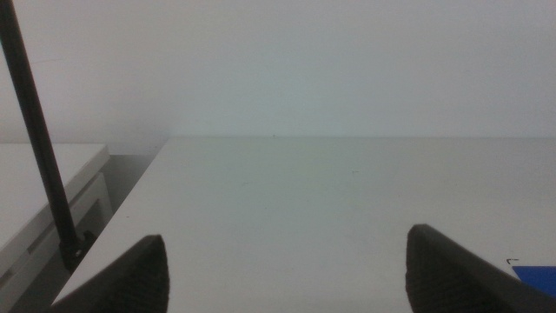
lateral correction for the thin black rod at pixel (x=39, y=139) ... Left
the thin black rod at pixel (x=39, y=139) depth estimate ... 42 cm
